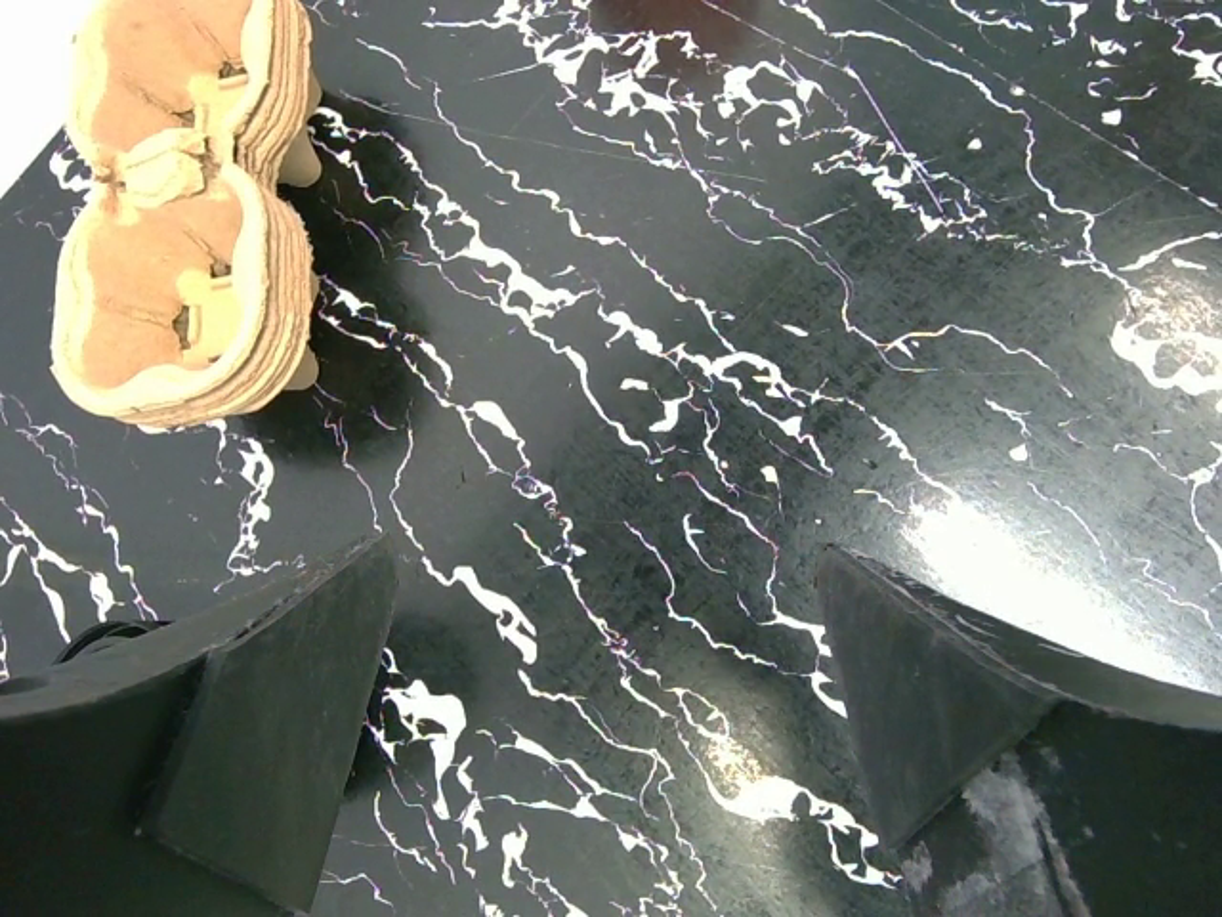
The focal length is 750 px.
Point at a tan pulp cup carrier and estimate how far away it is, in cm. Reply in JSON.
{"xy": [184, 285], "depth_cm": 35.2}
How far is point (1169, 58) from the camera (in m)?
0.28
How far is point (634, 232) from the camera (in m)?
0.33
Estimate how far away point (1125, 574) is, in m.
0.26
